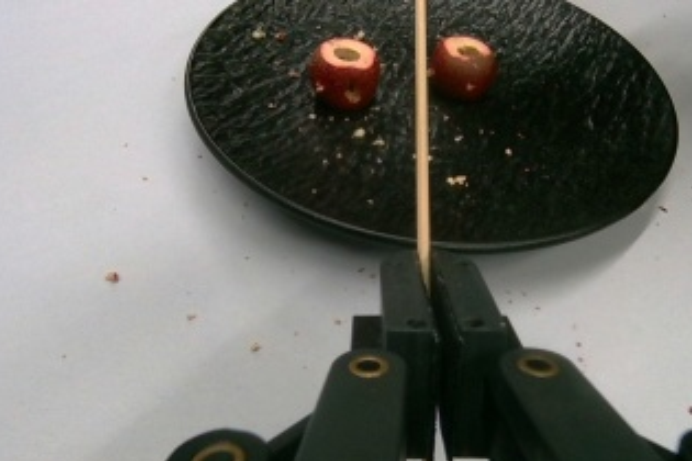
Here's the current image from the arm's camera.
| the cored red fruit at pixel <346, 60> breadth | 2.8 cm |
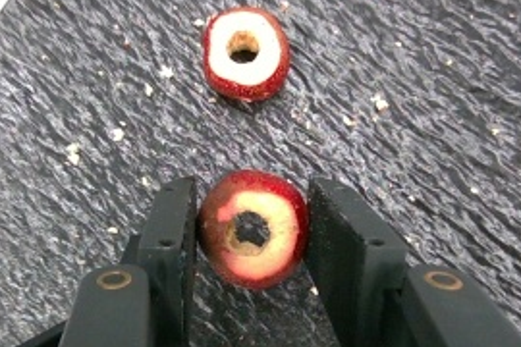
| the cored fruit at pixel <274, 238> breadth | 2.3 cm |
